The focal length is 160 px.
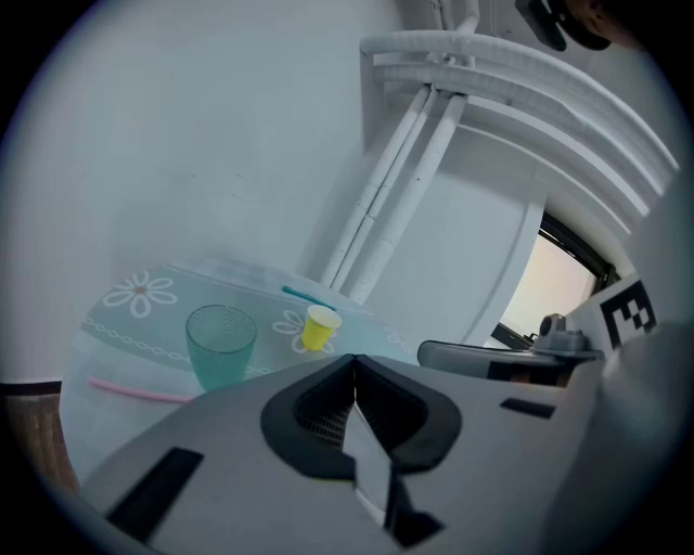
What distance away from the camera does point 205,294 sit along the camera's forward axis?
0.293m

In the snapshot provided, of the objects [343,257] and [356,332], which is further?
[343,257]

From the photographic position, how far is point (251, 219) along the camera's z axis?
2.021 ft

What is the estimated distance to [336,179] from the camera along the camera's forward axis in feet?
2.895

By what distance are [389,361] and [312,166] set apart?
897mm

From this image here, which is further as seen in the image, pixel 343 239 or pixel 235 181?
pixel 343 239

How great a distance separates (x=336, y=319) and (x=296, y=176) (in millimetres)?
701

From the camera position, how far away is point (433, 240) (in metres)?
0.762

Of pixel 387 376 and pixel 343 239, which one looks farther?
pixel 343 239

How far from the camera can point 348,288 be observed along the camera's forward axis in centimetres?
75.5

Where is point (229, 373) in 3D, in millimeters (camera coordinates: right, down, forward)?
(-127, 102, 136)

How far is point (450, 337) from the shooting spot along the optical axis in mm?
720

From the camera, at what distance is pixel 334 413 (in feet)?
0.255

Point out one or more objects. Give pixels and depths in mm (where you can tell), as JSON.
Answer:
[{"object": "teal straw", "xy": [305, 296], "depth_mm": 523}, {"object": "pink straw", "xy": [141, 392]}, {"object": "green cup", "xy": [220, 345], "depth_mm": 154}]

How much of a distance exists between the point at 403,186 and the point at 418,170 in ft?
0.311

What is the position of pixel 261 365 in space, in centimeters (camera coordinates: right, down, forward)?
(-14.0, 14.3, 22.6)

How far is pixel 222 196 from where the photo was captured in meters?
0.479

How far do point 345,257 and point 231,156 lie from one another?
0.619 metres
